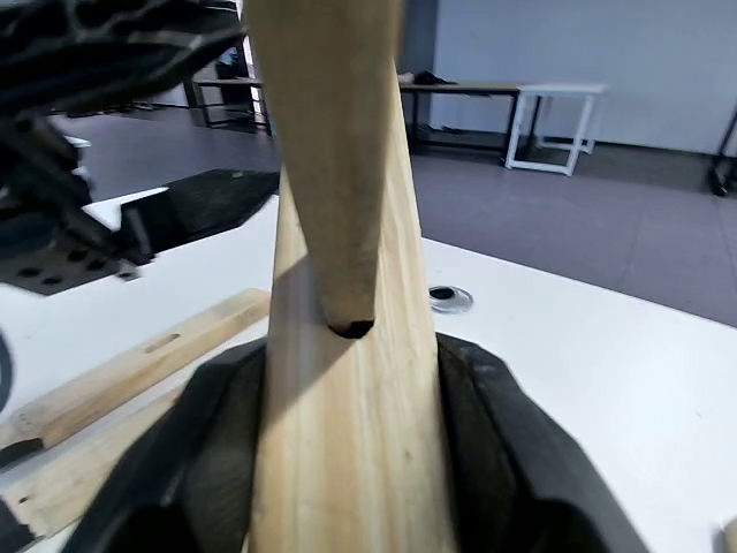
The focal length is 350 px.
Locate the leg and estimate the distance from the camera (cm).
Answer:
[346,438], 7.4 cm

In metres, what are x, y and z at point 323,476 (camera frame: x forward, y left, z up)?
(0.071, 0.009, -0.035)

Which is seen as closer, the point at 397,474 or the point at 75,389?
the point at 397,474

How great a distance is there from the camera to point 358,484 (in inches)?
2.76

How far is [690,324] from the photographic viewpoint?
1.038ft

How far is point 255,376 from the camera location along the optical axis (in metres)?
0.076

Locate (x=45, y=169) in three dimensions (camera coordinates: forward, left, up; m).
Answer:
(0.127, 0.118, 0.049)

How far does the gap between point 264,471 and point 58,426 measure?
0.272 meters

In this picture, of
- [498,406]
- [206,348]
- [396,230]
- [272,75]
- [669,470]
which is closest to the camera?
[272,75]

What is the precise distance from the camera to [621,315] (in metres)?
0.331

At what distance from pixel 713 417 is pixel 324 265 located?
0.325 meters

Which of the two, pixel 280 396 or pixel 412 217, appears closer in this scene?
pixel 280 396

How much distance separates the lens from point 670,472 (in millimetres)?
216

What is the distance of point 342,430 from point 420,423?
0.017 meters

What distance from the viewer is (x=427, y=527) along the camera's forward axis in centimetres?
6.7

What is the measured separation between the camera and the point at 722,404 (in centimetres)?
25.0

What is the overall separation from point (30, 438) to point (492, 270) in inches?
16.88

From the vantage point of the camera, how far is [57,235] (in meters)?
0.129
